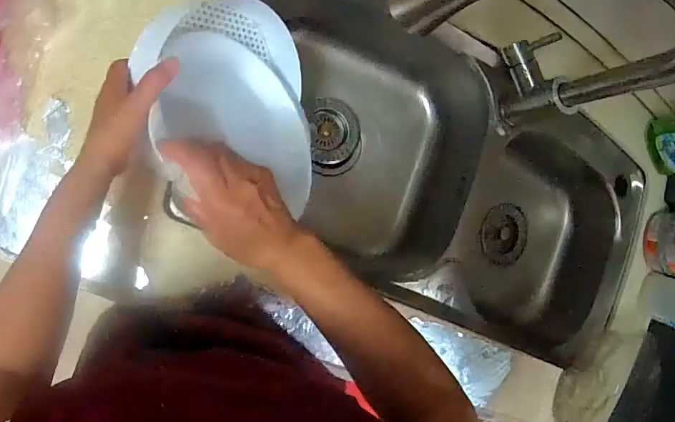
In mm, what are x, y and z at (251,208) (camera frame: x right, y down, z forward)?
(-66, -2, 339)

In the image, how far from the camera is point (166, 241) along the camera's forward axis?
0.477 m

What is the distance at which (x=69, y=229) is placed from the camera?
1.011ft

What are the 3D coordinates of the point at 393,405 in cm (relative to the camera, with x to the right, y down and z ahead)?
(5.0, 14.8, 32.3)

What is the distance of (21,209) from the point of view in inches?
16.89

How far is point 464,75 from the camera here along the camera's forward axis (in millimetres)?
638

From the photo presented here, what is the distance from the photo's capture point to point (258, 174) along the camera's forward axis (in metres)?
0.351

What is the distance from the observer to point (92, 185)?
1.055 feet

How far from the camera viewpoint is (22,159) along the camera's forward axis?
0.433 m

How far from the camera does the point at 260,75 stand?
50.2 cm

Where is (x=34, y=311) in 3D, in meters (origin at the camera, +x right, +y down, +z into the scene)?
(-0.233, 0.075, 0.279)

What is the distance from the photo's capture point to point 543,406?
0.613m
